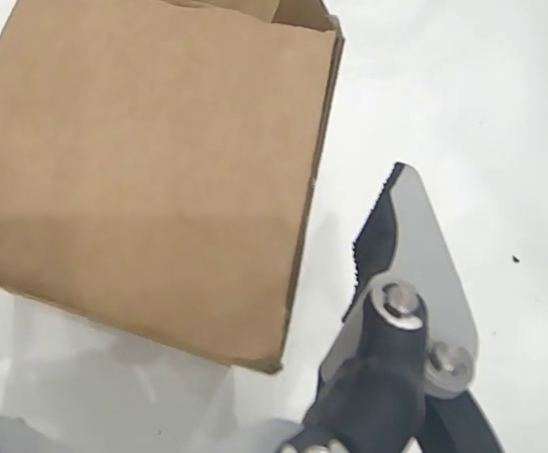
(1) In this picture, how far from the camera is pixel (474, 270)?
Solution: 7.7 inches.
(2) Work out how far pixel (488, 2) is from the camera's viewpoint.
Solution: 9.1 inches.
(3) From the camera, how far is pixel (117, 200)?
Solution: 3.7 inches.
